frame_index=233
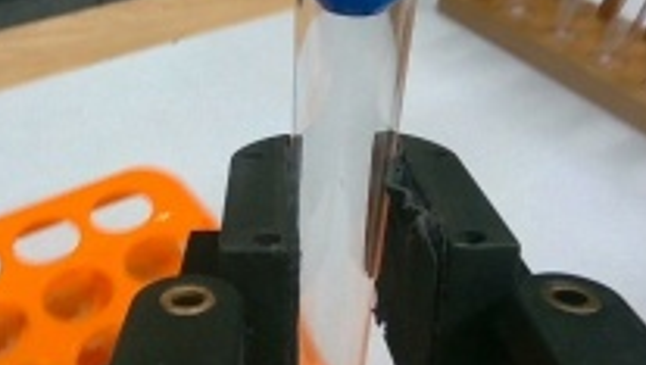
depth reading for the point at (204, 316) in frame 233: 67 mm
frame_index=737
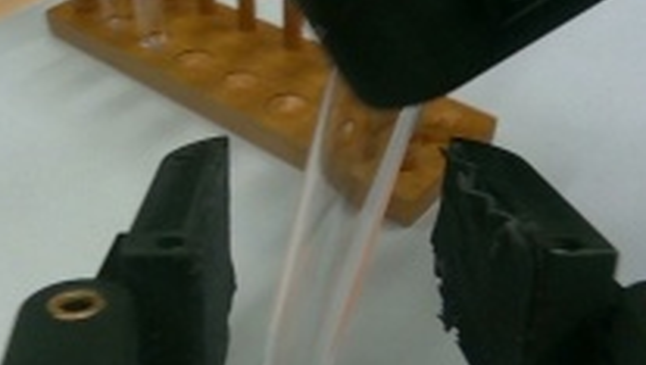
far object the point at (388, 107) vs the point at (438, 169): the point at (438, 169)
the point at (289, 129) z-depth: 288 mm
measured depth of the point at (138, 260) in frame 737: 74 mm
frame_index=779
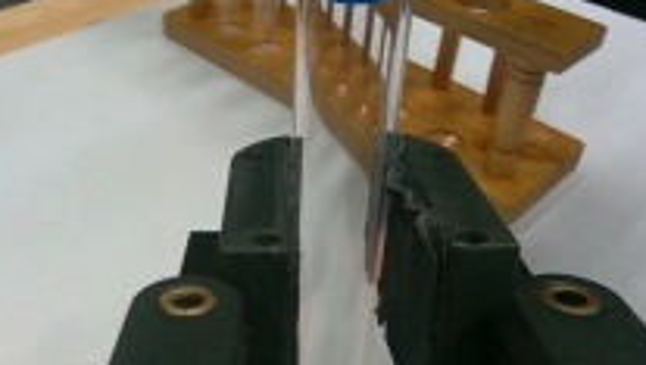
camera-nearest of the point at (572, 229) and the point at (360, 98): the point at (360, 98)
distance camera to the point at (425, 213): 81 mm
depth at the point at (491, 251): 74 mm
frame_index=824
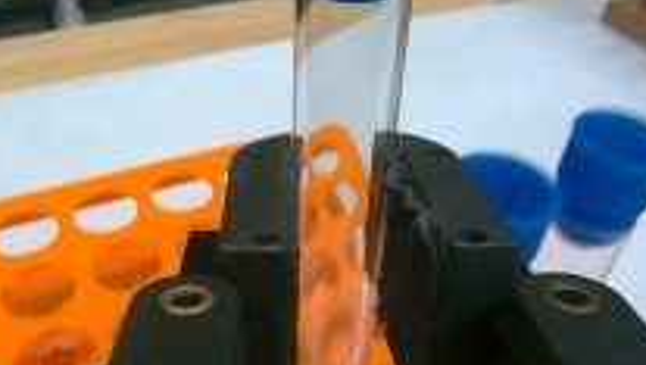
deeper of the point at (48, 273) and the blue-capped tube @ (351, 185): the point at (48, 273)
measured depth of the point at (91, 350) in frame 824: 152 mm
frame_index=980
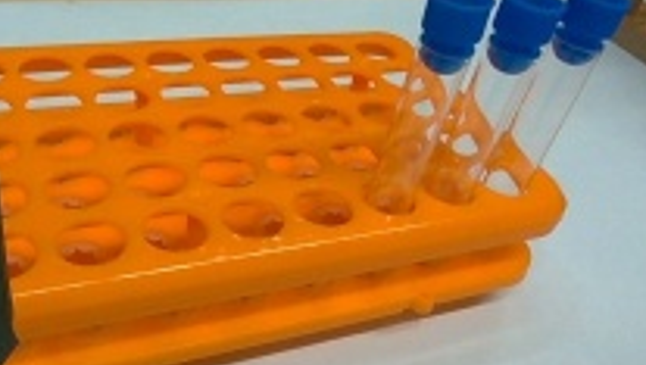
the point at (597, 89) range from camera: 416 mm
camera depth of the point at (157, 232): 187 mm
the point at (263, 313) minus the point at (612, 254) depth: -96 mm
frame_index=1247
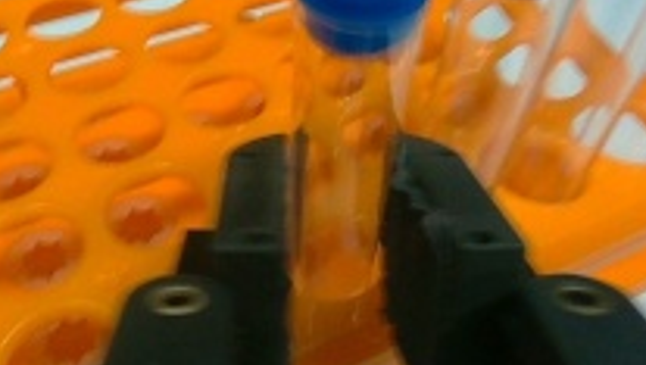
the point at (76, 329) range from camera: 104 mm
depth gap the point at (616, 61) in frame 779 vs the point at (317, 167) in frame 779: 349 mm
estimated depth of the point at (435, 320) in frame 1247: 77 mm
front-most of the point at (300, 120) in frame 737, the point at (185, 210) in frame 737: the point at (185, 210) in frame 737
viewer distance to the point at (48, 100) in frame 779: 349 mm
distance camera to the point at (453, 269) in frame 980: 226 mm
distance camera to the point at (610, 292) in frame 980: 273 mm
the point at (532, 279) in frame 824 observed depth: 78 mm
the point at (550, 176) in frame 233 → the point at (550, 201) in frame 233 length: 17 mm
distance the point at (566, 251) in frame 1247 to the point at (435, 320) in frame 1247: 54 mm
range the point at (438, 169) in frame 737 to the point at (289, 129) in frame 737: 65 mm
